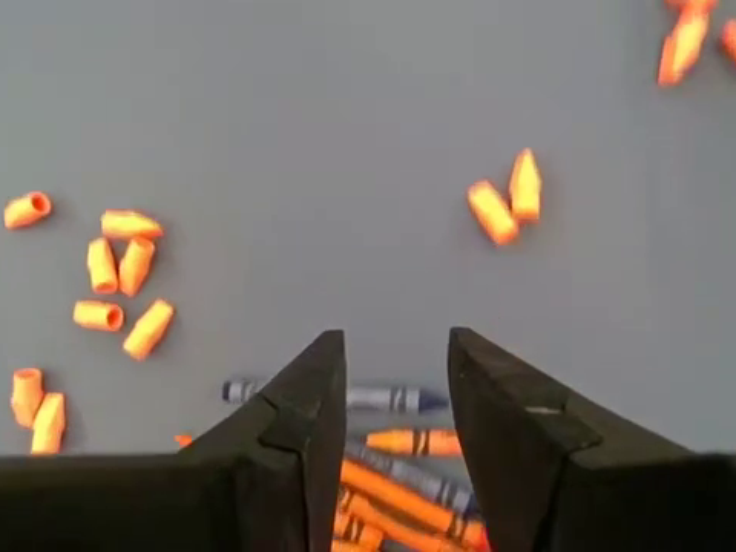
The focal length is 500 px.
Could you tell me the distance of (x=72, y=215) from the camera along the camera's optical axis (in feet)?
0.73

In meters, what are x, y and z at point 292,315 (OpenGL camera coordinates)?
(-0.032, -0.016, -0.208)

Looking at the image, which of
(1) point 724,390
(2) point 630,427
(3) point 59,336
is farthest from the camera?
(3) point 59,336

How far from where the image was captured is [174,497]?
0.03 m

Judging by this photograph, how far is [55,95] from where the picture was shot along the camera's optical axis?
0.23 metres

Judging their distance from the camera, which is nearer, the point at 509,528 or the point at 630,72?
the point at 509,528

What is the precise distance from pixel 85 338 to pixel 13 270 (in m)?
0.05

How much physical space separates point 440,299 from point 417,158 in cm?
5.9

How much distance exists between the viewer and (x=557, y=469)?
6.1cm

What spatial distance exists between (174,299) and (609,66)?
0.20 metres

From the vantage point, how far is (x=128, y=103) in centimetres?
22.4

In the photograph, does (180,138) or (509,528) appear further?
(180,138)

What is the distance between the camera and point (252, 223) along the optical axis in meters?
0.21

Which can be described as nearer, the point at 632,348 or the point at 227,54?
the point at 632,348

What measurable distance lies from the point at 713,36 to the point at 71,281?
28.8 cm

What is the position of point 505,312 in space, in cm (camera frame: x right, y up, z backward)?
(5.4, -1.4, -20.0)

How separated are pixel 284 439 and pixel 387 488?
14.7cm

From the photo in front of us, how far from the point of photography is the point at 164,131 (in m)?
0.22

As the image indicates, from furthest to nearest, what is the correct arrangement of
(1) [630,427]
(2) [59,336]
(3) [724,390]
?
(2) [59,336], (3) [724,390], (1) [630,427]

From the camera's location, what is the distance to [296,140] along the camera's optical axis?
0.705 feet

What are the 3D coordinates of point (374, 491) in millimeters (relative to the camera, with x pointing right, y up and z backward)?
(3, -84, -193)

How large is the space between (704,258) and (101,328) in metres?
0.24

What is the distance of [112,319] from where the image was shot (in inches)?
8.26
